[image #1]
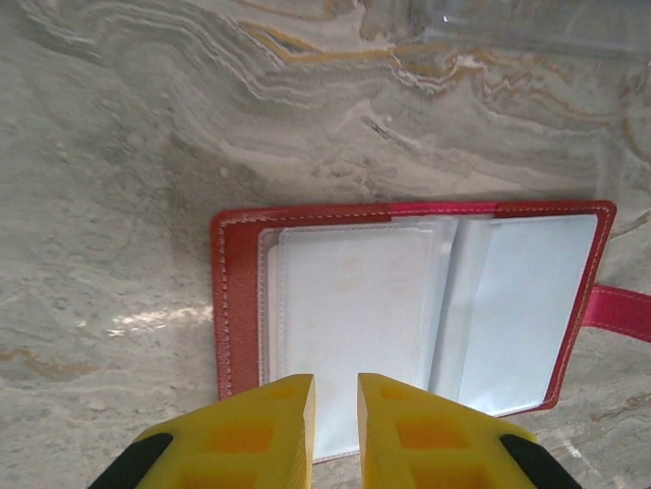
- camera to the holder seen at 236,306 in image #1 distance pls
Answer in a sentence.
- Relative to the camera, the holder seen at 236,306 in image #1 sits at a depth of 12.3 centimetres.
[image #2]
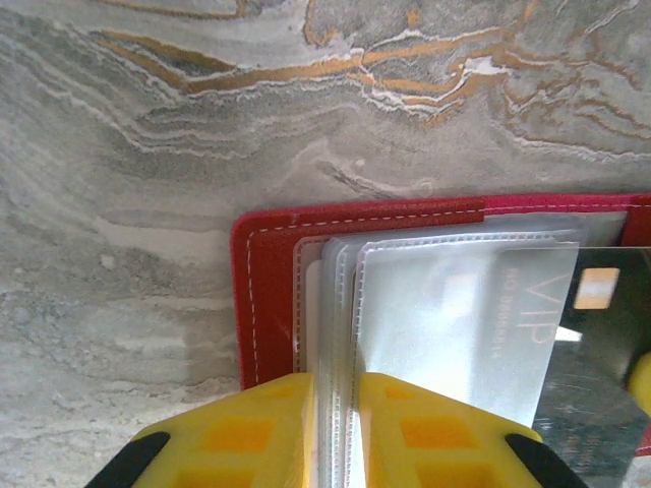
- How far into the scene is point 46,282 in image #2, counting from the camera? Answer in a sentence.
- The camera sees point 46,282 in image #2 at a depth of 7.5 centimetres.
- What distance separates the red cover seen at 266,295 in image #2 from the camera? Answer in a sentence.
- In camera coordinates, the red cover seen at 266,295 in image #2 has a depth of 8.4 centimetres.
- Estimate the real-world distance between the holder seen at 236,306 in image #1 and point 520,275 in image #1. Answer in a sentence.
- In the real scene, the holder seen at 236,306 in image #1 and point 520,275 in image #1 are separated by 10.8 centimetres, point to point.
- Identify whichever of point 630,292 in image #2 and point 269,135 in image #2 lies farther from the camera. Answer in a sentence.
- In terms of distance to the camera, between point 630,292 in image #2 and point 269,135 in image #2 the larger belongs to point 630,292 in image #2.
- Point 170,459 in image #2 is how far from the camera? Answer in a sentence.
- From the lens, point 170,459 in image #2 is about 5.6 centimetres away.
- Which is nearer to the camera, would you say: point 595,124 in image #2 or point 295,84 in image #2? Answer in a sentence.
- Comparing point 595,124 in image #2 with point 295,84 in image #2, the nearer to the camera is point 295,84 in image #2.
